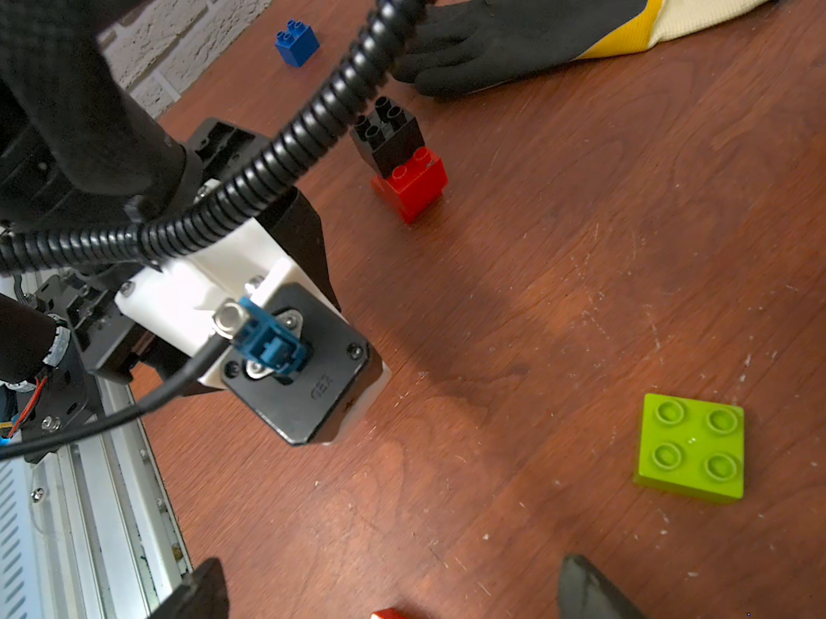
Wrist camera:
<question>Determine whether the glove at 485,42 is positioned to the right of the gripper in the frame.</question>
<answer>yes</answer>
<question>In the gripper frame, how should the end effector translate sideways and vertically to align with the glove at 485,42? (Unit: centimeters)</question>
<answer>To line the gripper up with the glove at 485,42 in its own frame, it should move 5.9 cm right and 14.1 cm up.</answer>
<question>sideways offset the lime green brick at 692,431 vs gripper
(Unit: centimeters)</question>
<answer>Roughly 11.0 cm right for the lime green brick at 692,431.</answer>
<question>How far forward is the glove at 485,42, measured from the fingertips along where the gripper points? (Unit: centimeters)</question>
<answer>27.3 cm from the fingertips.</answer>
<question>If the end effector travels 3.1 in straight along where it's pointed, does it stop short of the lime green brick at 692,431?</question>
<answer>no</answer>
